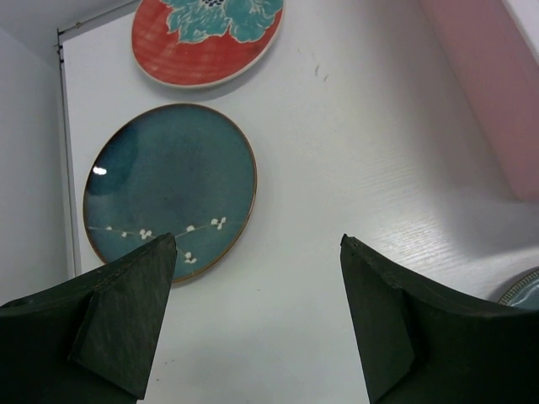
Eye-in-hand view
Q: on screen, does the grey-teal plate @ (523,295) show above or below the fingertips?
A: Below.
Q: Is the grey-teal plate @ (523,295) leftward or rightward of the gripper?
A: Right.
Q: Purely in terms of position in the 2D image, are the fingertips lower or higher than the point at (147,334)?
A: Higher.
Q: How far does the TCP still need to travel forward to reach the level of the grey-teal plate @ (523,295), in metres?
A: 0.039 metres.
